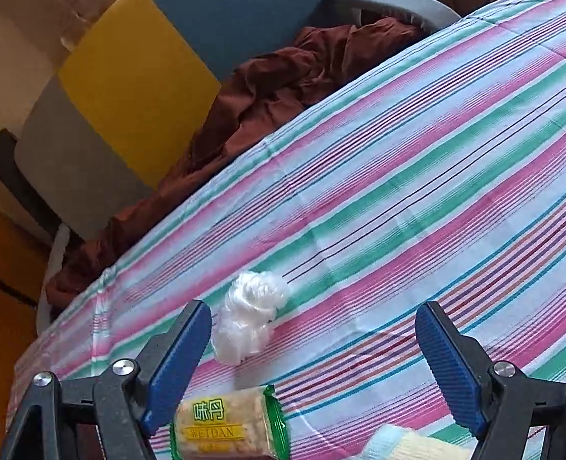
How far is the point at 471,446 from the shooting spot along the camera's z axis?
114mm

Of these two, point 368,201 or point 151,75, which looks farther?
point 151,75

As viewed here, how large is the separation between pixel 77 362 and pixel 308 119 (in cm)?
48.6

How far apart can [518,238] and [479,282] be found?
40 mm

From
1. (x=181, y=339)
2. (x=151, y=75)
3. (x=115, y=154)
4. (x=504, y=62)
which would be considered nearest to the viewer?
(x=181, y=339)

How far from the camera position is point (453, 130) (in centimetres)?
22.5

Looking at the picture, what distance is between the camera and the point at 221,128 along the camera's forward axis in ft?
1.568

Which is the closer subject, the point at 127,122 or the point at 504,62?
the point at 504,62

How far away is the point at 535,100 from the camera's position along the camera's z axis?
187 mm

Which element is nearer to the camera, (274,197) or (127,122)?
(274,197)

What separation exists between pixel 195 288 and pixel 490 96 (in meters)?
0.339

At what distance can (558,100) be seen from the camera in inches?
6.79

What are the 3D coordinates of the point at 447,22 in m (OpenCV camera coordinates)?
(0.249, -0.324, 0.355)

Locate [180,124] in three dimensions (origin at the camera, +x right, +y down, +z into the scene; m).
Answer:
(-0.294, -0.293, 0.809)

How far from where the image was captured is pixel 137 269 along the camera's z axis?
381mm

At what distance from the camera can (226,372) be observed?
0.229 meters

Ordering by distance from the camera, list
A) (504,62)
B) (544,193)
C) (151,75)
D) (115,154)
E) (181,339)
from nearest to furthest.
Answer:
(181,339) → (544,193) → (504,62) → (151,75) → (115,154)

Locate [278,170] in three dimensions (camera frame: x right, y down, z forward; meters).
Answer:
(-0.005, -0.061, 0.319)

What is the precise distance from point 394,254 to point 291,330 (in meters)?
0.092

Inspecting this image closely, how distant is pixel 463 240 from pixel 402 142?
110 millimetres

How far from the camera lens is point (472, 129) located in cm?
21.5

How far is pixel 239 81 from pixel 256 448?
501mm

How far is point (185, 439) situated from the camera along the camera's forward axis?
0.193 metres
